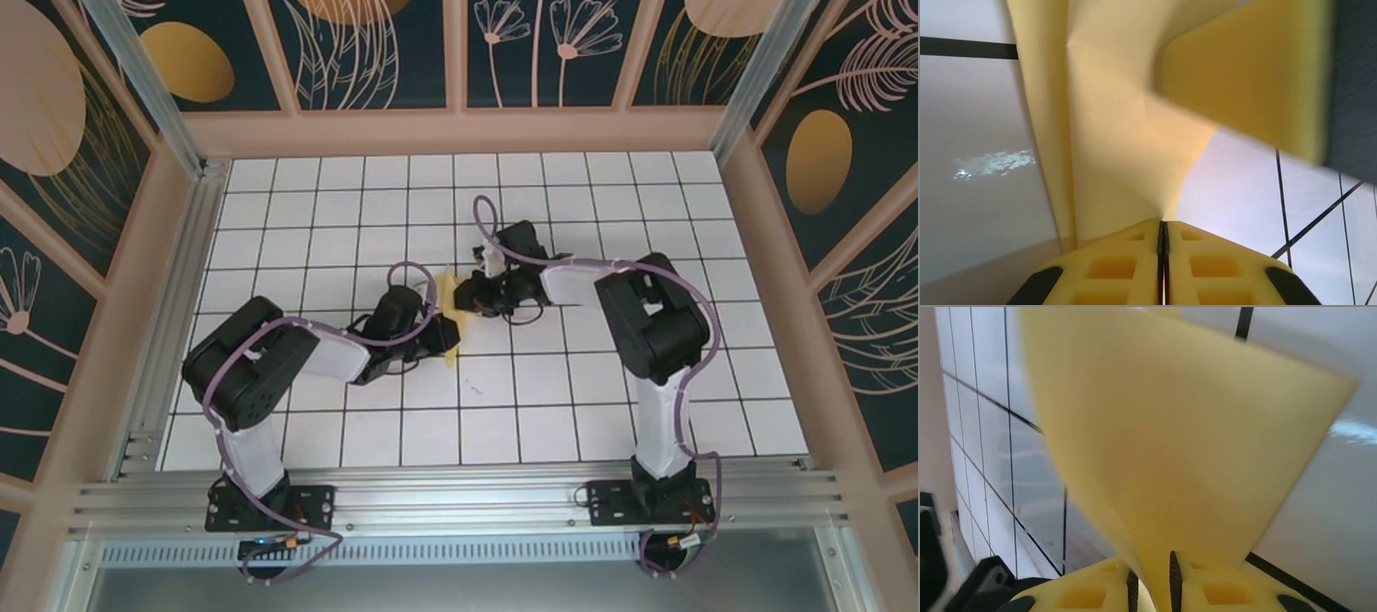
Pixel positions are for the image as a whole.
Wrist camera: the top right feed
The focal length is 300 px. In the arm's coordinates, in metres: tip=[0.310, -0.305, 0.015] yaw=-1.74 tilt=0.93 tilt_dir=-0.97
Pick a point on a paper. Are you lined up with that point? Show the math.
Paper: at (1123, 94)
Where the gripper would land if lowered straight down: (1146, 230)
Error right in the image ≈ -0.017 m
Error up in the image ≈ 0.042 m
Image right, in the arm's axes = (cos(yaw), sin(yaw)) = (cos(-1.74), sin(-1.74)) = (-0.168, -0.986)
Image up, in the arm's axes = (-sin(yaw), cos(yaw)) = (0.986, -0.168)
Move = error right × image right + error up × image up = -0.017 × (-0.168, -0.986) + 0.042 × (0.986, -0.168) = (0.044, 0.010) m
Target = tip + move = (0.310, -0.305) + (0.044, 0.010) = (0.354, -0.295) m
Length of the move = √(0.044² + 0.010²) = 0.045 m
Lined up (within 0.02 m)? 0.045 ≥ 0.02, so no
